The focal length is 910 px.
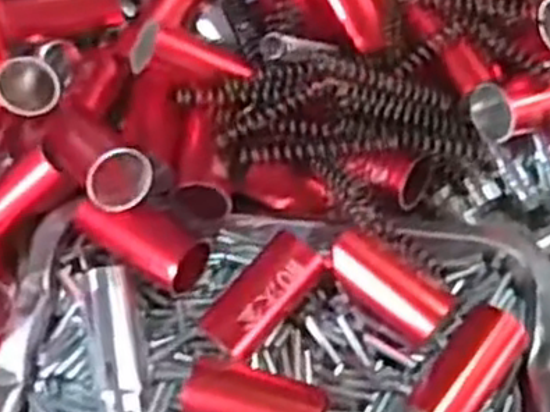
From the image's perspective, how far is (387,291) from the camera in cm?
42.2

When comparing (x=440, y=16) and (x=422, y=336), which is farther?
(x=440, y=16)

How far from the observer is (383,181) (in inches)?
18.21

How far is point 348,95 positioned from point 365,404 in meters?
0.148

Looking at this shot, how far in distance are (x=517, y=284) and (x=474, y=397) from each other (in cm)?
7.3

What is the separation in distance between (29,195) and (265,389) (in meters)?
0.161

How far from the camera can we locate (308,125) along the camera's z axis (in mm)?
445

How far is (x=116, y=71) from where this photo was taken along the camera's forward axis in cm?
49.1

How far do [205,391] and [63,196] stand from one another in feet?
0.437

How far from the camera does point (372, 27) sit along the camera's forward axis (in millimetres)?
486

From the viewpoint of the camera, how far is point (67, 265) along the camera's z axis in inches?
17.98

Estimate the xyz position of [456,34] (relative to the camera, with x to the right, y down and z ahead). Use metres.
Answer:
(0.091, -0.087, 0.459)

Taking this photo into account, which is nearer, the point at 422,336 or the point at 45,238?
the point at 422,336

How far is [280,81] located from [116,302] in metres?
0.131

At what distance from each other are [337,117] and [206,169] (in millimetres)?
68

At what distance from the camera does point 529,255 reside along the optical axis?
17.46 inches

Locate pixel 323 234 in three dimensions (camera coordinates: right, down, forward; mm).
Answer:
(25, 14, 460)

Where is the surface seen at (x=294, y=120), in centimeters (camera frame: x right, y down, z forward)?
(1.0, -4.2, 44.5)

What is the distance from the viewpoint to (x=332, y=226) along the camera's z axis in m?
0.457

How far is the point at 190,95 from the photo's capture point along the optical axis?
46.4 cm
